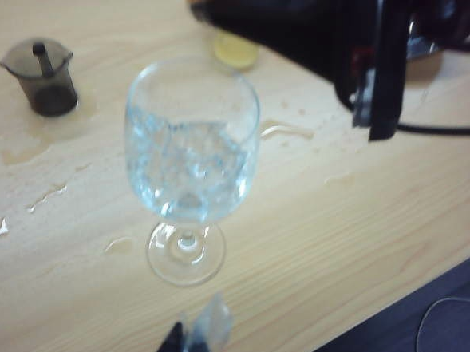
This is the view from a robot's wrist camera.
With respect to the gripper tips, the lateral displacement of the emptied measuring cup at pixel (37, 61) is nineteen centimetres to the left.
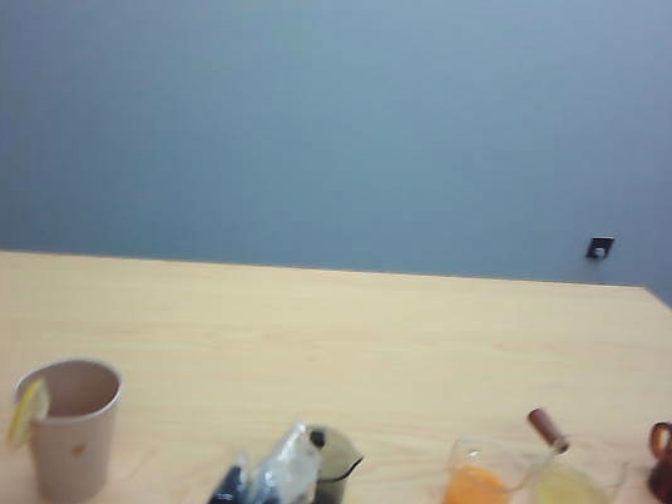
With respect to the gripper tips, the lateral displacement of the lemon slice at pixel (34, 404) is eighteen centimetres to the left.
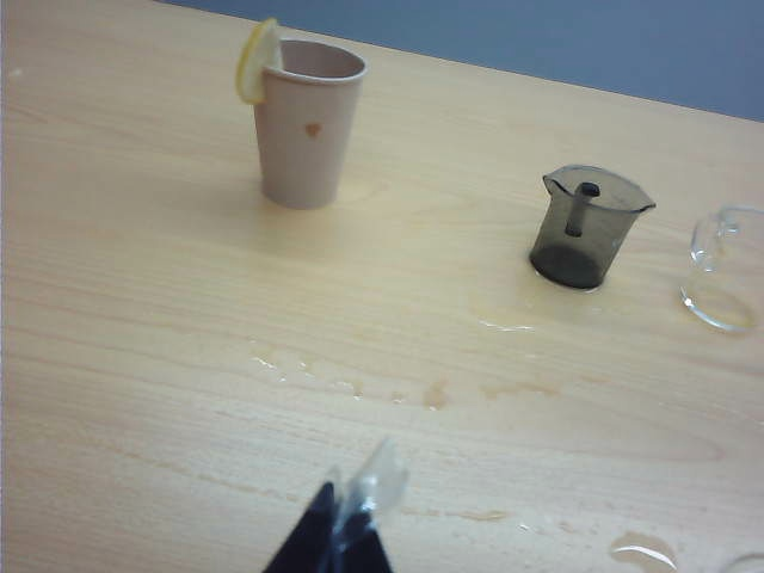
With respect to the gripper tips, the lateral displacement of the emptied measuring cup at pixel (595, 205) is twelve centimetres to the right.
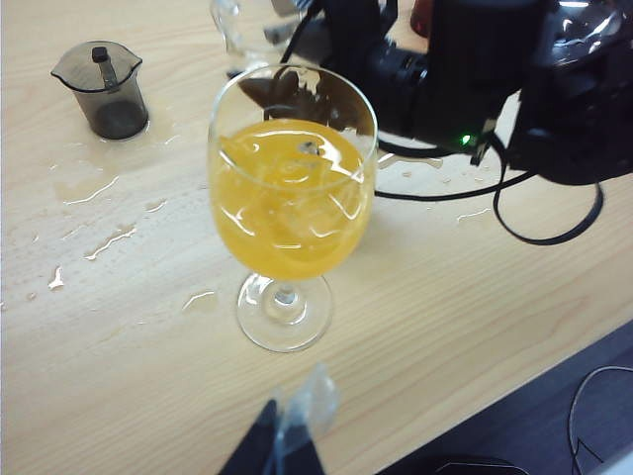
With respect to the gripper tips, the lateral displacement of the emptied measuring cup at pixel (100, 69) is nineteen centimetres to the left.
